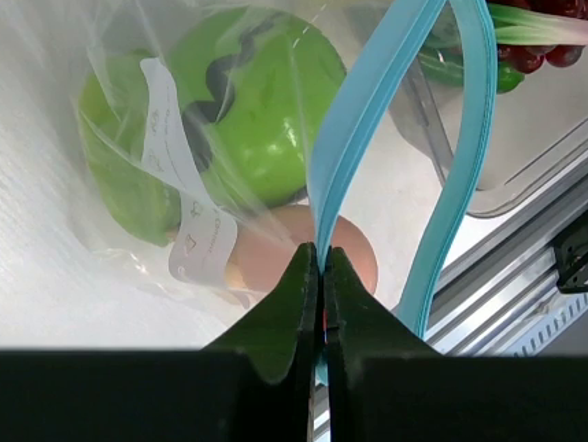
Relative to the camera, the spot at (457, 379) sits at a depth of 0.032 metres.
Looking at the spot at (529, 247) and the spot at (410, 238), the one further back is the spot at (529, 247).
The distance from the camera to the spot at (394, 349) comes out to 0.077 metres.
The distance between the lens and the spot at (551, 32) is 0.255 metres.
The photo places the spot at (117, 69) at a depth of 0.257 metres.
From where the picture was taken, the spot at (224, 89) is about 0.196 metres away.
